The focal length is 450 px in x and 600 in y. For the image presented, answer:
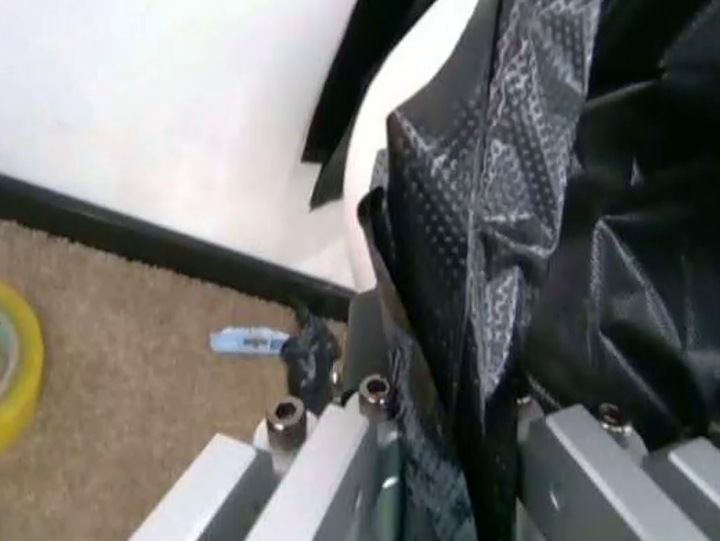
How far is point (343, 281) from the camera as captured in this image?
1.962 feet

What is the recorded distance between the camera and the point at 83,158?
0.435 meters

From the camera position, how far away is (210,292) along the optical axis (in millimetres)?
559

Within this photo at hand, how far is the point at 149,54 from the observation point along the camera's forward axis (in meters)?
0.369

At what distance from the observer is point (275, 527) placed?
0.067 m

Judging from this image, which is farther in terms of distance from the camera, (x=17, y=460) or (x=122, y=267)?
(x=122, y=267)

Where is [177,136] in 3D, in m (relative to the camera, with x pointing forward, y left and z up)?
(0.425, 0.168, 0.092)

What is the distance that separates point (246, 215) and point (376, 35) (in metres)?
0.217

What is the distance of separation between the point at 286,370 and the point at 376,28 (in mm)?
336

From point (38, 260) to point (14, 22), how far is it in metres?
0.200

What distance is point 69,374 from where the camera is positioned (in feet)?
1.482

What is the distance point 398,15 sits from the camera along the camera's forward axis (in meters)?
0.350

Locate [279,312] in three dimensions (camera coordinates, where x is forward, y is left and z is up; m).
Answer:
(0.598, 0.105, -0.042)

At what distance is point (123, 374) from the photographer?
0.476m

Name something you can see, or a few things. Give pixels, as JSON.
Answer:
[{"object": "trash bin", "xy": [415, 157]}]

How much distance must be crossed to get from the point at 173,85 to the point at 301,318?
28.2cm

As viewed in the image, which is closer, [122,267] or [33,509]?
[33,509]

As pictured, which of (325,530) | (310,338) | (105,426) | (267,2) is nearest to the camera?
(325,530)
